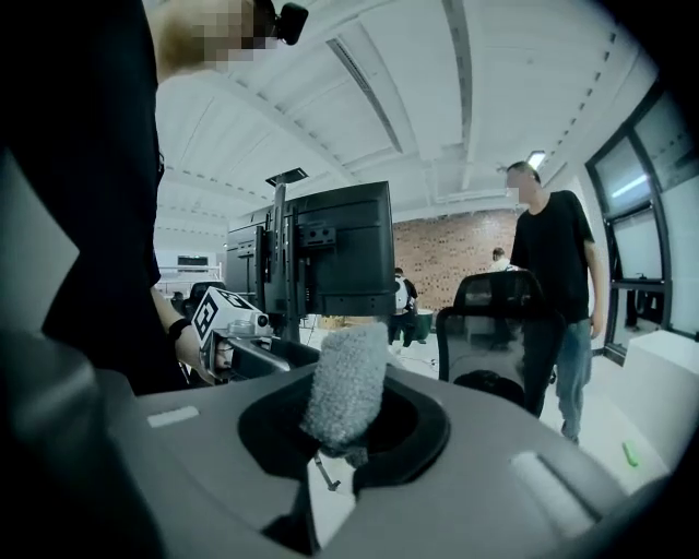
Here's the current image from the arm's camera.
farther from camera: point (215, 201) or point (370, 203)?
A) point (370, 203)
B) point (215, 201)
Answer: B)
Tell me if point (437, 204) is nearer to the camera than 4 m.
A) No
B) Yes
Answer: B)
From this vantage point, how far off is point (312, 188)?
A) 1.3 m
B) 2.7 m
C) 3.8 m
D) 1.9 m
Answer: B)
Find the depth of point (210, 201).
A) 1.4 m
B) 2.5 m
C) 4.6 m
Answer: B)
